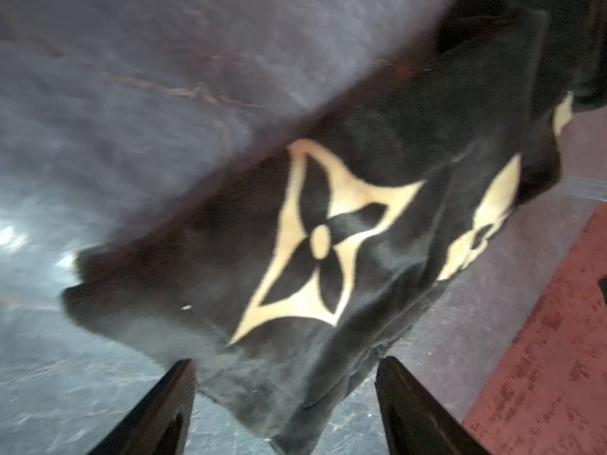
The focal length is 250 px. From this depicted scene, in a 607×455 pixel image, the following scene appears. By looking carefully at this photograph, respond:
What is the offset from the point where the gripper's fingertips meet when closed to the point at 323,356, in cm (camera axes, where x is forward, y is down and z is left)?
(14.0, 6.0, -2.4)

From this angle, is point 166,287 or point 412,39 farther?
point 412,39

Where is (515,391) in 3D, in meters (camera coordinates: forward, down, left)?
(0.662, 0.374, -0.514)

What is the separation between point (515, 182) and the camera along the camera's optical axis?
0.248 meters

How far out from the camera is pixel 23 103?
9.4 centimetres

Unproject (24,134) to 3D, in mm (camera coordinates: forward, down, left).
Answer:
(96, -36, 115)

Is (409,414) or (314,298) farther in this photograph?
(314,298)

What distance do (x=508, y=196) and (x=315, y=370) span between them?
237 mm

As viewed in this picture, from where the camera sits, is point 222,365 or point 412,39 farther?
point 412,39

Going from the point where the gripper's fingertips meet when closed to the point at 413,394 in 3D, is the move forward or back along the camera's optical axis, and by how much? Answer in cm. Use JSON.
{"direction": "back", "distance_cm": 2.0}

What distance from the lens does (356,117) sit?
16.2 cm

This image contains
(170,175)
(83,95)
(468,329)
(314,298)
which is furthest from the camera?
(468,329)

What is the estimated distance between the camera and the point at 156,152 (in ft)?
0.409

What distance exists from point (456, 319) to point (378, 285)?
0.864ft

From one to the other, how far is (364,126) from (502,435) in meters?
0.826

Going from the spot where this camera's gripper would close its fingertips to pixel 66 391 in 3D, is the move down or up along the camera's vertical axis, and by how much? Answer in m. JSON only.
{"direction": "down", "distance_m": 0.037}

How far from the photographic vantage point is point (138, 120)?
116mm

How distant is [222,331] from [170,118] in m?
0.114

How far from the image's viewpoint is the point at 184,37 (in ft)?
0.382

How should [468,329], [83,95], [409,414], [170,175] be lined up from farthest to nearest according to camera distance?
[468,329], [170,175], [83,95], [409,414]

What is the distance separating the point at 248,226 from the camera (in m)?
0.144

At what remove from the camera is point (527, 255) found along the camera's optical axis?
1.652 ft

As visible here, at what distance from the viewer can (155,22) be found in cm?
10.9

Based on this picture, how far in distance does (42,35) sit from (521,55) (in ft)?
0.844

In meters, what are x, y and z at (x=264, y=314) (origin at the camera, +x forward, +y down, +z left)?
(0.167, 0.054, 0.027)

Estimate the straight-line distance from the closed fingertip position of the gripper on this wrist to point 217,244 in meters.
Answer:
0.070

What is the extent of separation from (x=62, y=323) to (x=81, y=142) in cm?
8.8
